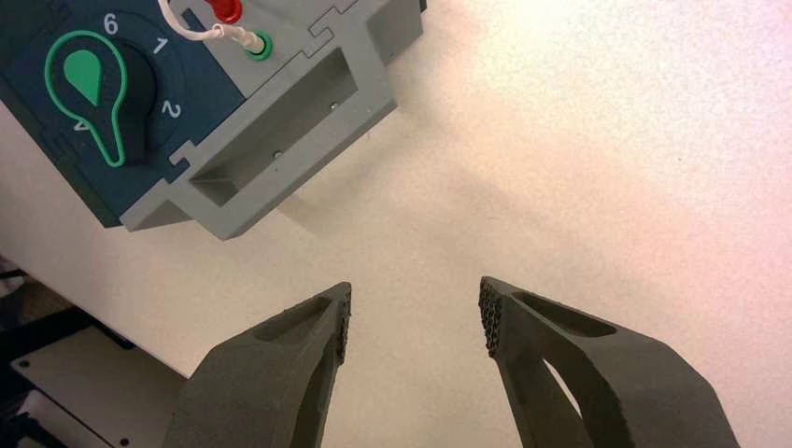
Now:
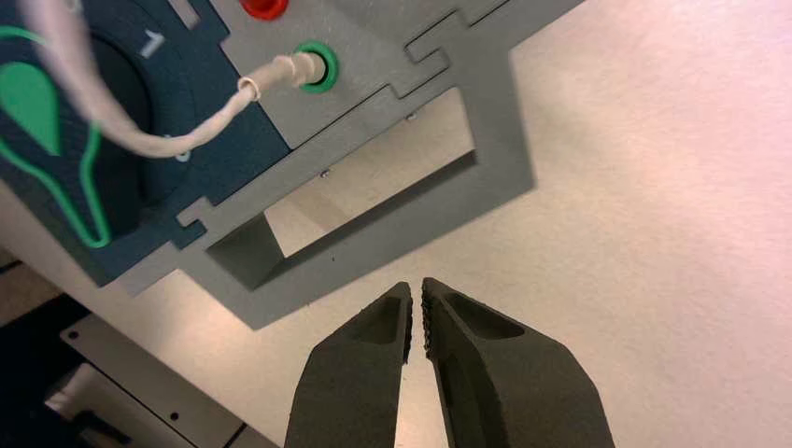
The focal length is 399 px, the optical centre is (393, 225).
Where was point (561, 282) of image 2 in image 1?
[427, 171]
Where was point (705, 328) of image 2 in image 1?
[541, 188]
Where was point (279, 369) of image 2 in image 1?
[215, 307]
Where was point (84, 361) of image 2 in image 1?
[34, 388]
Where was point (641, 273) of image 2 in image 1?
[482, 151]
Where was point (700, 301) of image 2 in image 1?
[530, 167]
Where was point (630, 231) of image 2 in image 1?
[465, 120]
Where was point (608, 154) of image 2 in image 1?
[434, 66]
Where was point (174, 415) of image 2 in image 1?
[123, 441]
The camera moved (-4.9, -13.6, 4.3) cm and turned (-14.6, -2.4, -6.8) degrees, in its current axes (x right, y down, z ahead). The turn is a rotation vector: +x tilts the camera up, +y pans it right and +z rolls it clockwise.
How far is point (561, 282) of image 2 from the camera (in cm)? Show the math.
Match in image 1: (427, 171)
Lens distortion: small
Without the rotation = (427, 171) rotated by (14.6, 2.4, 6.8) degrees = (460, 67)
Shift in y = 67 − 282 = -215 px
Pixels from centre = 67 − 225 = -158 px
Depth = (focal length × move down − pixels from centre × move ahead) / shift = (399 × (-13.6) − (-158) × 4.3) / (-215) = (-5426.4 − (-679.4)) / (-215) = -4747 / (-215) = 22.1 cm
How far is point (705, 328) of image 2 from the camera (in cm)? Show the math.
Match in image 1: (541, 188)
Lens distortion: small
Without the rotation = (541, 188) rotated by (14.6, 2.4, 6.8) degrees = (579, 100)
Shift in y = 100 − 328 = -228 px
Pixels from centre = 100 − 225 = -125 px
Depth = (focal length × move down − pixels from centre × move ahead) / shift = (399 × (-13.6) − (-125) × 4.3) / (-228) = (-5426.4 − (-537.5)) / (-228) = -4888.9 / (-228) = 21.4 cm
